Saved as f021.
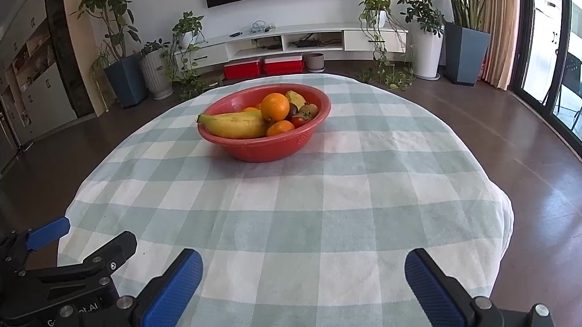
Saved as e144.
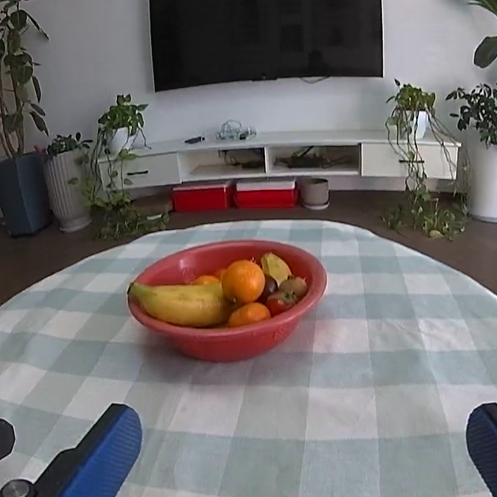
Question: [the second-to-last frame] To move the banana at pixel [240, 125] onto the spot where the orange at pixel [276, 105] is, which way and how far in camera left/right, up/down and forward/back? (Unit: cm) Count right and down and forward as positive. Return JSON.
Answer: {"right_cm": 4.4, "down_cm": -2.7, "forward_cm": 0.6}

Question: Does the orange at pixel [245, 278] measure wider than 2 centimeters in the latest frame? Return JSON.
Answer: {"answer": true}

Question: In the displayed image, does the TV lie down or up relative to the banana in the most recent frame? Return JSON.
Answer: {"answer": "up"}

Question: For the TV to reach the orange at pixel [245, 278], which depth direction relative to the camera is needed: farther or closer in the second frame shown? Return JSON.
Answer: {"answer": "closer"}

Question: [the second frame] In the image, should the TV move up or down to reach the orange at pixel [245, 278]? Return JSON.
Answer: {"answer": "down"}

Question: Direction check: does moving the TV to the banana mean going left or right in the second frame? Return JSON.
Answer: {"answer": "left"}

